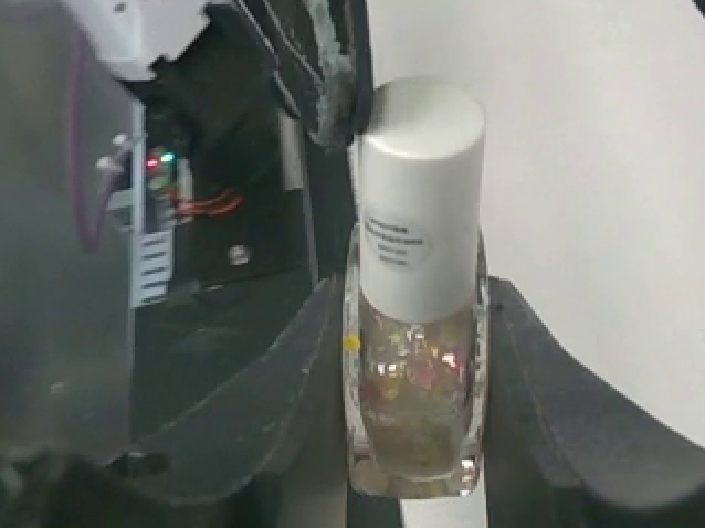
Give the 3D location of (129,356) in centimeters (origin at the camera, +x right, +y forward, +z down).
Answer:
(-14.8, 59.9, 6.1)

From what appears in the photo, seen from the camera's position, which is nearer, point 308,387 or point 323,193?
point 308,387

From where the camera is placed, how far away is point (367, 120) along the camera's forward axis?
0.339 ft

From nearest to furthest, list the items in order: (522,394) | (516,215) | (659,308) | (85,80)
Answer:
(522,394)
(659,308)
(516,215)
(85,80)

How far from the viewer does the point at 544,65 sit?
0.638m

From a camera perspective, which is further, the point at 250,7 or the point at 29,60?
the point at 29,60

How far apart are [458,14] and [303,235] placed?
0.228 meters

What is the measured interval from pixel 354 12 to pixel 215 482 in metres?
0.053

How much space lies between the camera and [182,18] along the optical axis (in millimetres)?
500

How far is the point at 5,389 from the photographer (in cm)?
60.7

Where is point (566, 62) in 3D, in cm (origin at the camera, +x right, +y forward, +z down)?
(16.3, 63.5, -15.3)

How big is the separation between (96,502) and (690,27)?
670 millimetres

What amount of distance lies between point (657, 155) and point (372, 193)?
52.1 centimetres

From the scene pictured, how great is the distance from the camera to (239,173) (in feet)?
2.064

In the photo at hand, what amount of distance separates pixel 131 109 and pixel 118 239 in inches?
4.73

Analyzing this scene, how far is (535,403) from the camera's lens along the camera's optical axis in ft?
0.302

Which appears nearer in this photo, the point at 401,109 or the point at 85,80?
the point at 401,109

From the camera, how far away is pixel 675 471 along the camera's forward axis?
71 mm

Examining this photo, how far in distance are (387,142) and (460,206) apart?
0.013m

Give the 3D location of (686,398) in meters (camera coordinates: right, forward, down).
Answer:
(0.199, 0.506, 0.080)

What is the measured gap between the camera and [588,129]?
60.4 centimetres

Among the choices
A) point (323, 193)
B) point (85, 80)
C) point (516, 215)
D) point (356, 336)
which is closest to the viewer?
point (356, 336)

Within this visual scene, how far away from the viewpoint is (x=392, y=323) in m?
0.120
